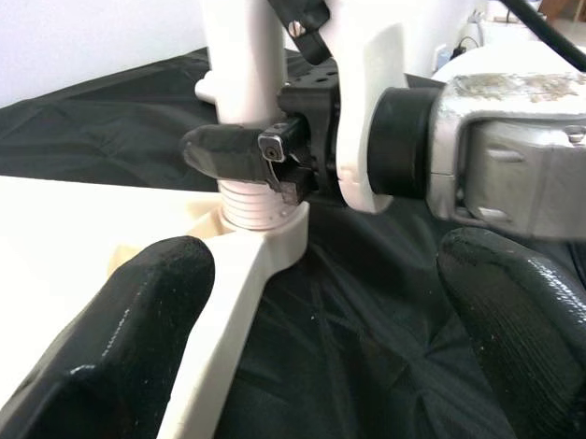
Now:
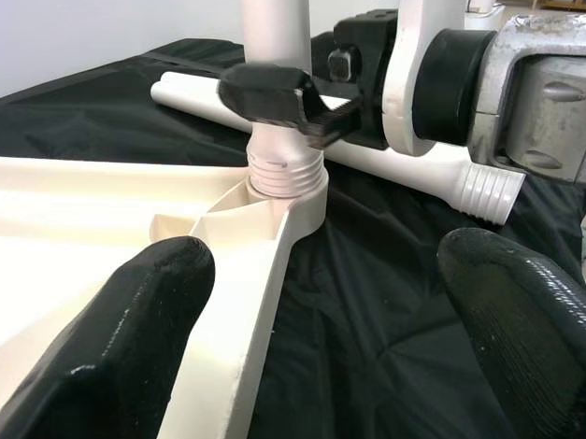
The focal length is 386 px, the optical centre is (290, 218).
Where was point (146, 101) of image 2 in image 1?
[190, 98]
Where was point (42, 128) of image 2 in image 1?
[95, 120]
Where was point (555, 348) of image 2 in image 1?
on the gripper
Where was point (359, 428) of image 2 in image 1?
[398, 416]
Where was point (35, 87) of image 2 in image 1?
[89, 82]
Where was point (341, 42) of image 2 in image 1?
moved
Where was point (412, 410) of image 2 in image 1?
[451, 403]
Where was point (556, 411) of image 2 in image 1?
on the gripper
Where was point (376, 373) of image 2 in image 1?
[415, 365]
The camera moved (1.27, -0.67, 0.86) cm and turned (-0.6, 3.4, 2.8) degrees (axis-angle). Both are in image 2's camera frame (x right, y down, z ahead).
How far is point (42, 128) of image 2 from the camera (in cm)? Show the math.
Same point in image 1: (95, 120)
Lens distortion: small
Without the rotation = (95, 120) rotated by (0.6, -3.4, -2.8) degrees = (60, 123)
Shift in x = 60 - 42 = 18 px
Pixels from centre = 60 - 290 = -230 px
Depth = (focal length * move right - pixels from centre * move ahead) / shift = (386 * 1.27 - (-230) * 0.86) / 18 = (490.22 - (-197.8)) / 18 = 688.02 / 18 = 38.2 cm
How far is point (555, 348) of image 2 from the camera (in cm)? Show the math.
Same point in image 1: it moves with the camera, so can't triangulate
Depth by eye ≈ 6.0 cm
